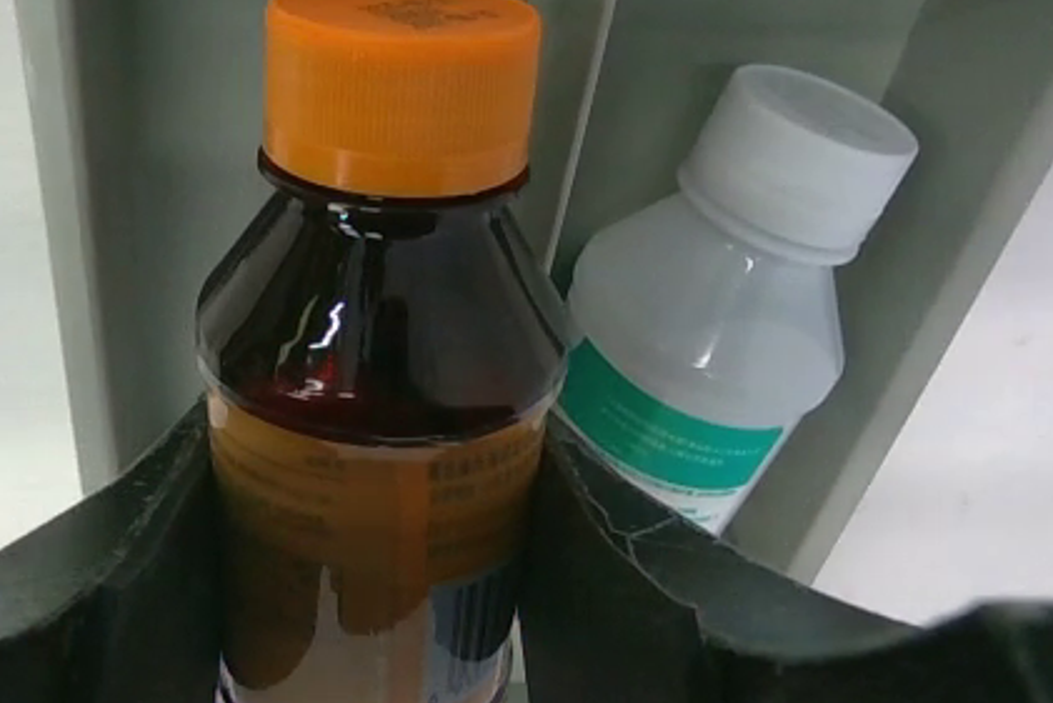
The real-world width of the white cap seen at 801,161 is close to 1.1 inches.
The white cap seen at 801,161 has a depth from the camera of 5.3 inches.
